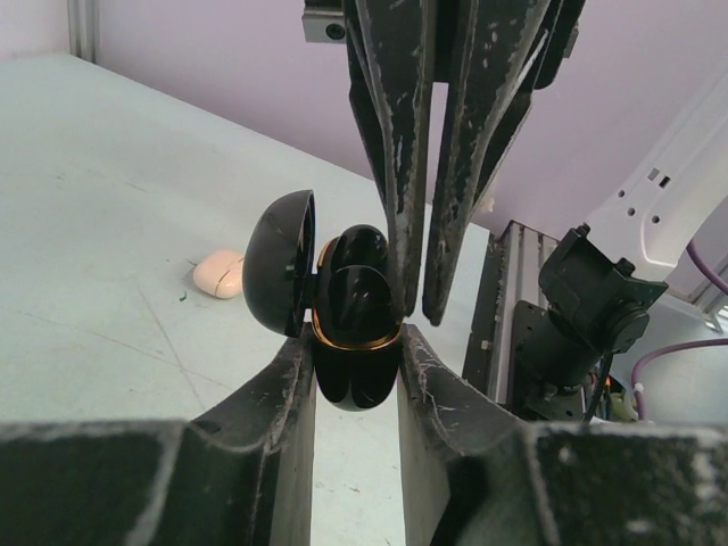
the camera and point (217, 314) less than 20 cm apart?
A: No
B: Yes
Answer: A: No
depth of point (383, 507)
A: 32.5 cm
B: 4.7 cm
C: 17.0 cm
D: 8.9 cm
Answer: A: 32.5 cm
Estimate the camera's range to point (568, 76).
A: 61.8 cm
B: 37.9 cm
Answer: A: 61.8 cm
Is distance camera to point (570, 378) smaller than 20 cm?
A: Yes
B: No
Answer: B: No
From where the camera sits, does point (332, 371) lie nearer than point (151, 159)?
A: No
B: Yes
Answer: B: Yes
